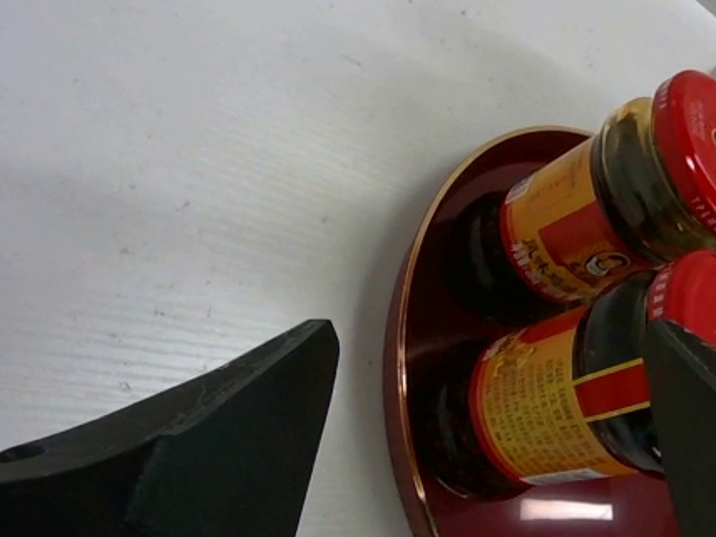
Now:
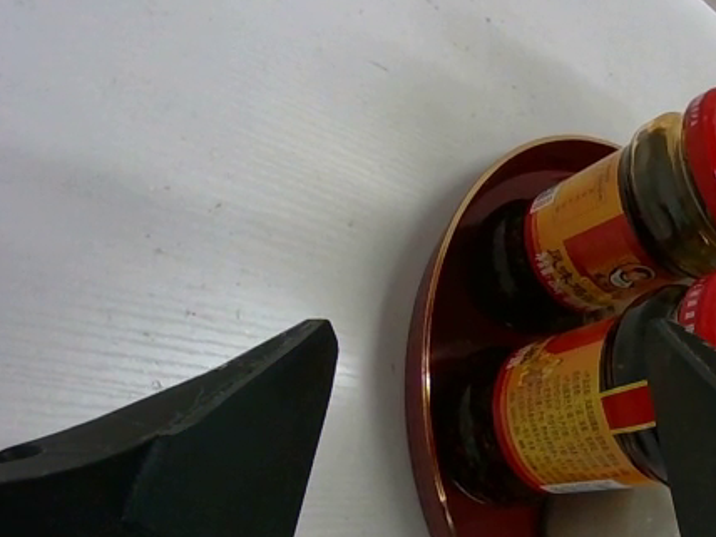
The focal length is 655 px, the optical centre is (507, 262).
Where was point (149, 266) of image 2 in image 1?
[115, 267]
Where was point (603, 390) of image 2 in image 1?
[575, 378]
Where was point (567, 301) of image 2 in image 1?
[546, 292]
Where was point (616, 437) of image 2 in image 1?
[590, 425]
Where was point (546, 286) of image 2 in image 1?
[523, 277]
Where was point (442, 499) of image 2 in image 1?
[421, 494]
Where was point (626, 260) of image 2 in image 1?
[601, 247]
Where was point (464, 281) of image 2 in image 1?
[441, 275]
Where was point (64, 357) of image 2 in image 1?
[27, 360]
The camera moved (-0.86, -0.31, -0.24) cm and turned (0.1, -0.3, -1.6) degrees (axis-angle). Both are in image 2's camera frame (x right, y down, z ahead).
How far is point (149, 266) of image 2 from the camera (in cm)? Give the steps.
Same point in image 1: (115, 267)
Lens distortion: small
Without the rotation = (115, 267) rotated by (-0.1, 0.3, 1.6) degrees = (120, 257)
Shift in x = 120 − 149 = -29 px
Pixels from centre = 120 − 507 = -387 px
Depth = (focal length × move right − pixels from centre × move ahead) / shift = (655 × (-0.86) − (-387) × (-0.24)) / (-29) = (-563.3 − 92.88) / (-29) = -656.18 / (-29) = 22.6 cm
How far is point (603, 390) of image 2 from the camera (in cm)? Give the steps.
Same point in image 1: (575, 378)
Lens distortion: small
Without the rotation = (575, 378) rotated by (-0.1, 0.3, 1.6) degrees = (575, 381)
Shift in x = 575 − 603 = -28 px
Pixels from centre = 575 − 507 = 68 px
Depth = (focal length × move right − pixels from centre × move ahead) / shift = (655 × (-0.86) − 68 × (-0.24)) / (-28) = (-563.3 − (-16.32)) / (-28) = -546.98 / (-28) = 19.5 cm
